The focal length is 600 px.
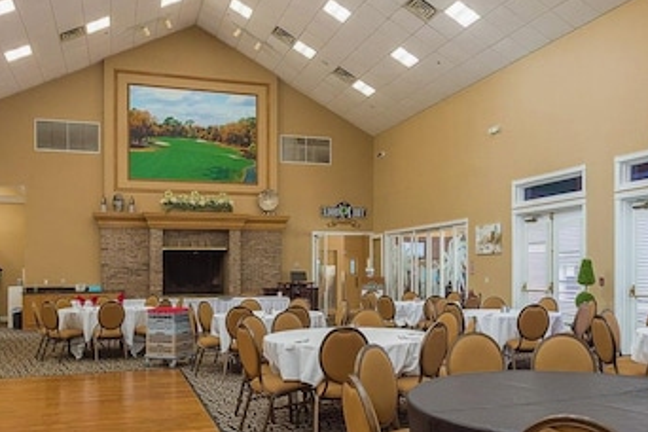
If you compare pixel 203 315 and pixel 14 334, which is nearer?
pixel 203 315

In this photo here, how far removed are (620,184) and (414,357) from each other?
5381 mm

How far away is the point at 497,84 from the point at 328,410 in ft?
25.8

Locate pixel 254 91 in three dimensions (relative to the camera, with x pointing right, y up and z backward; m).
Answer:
(-1.84, 3.27, -16.40)

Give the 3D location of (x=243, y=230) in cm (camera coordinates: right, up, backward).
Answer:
(-208, -40, -1567)

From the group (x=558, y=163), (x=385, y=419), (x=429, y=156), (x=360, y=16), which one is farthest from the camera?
(x=429, y=156)

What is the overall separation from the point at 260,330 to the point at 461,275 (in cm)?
784

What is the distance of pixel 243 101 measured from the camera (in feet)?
53.4

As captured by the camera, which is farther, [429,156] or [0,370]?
[429,156]

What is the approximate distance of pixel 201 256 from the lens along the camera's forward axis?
16036 millimetres

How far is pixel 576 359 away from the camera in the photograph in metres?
3.74

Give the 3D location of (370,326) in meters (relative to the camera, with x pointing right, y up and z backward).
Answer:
(0.49, -1.17, -6.24)

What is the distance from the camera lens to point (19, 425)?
5303 mm

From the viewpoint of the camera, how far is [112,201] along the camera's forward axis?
49.3ft

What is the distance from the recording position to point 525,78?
1076 centimetres

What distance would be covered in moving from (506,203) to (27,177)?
11010 millimetres

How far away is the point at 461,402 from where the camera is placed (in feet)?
8.19

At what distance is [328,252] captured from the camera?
16.7 metres

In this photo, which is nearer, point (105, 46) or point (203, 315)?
point (203, 315)

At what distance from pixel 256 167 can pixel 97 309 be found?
25.4ft

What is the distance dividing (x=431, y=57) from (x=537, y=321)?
6578 mm

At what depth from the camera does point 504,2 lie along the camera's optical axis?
9.60 meters

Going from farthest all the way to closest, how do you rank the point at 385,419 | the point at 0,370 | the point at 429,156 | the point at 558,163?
1. the point at 429,156
2. the point at 558,163
3. the point at 0,370
4. the point at 385,419
